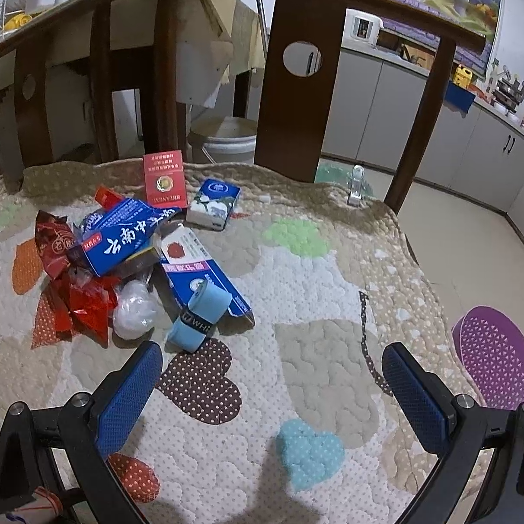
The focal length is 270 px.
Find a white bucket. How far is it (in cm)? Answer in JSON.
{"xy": [220, 144], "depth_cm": 79.5}
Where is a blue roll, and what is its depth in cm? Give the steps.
Position in the image: (211, 300)
Edges: (184, 307), (213, 327)
Apparent span = √((213 - 184)² + (327 - 307)²) = 35 px
Physical span ≈ 2.8 cm
Depth = focal length × physical span / apparent span = 270 × 2.8 / 35 = 21.6 cm
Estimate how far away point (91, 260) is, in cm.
18.1
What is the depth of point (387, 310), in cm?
27.1
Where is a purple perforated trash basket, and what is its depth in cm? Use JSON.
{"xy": [492, 347], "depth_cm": 32.9}
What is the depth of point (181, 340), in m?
0.201
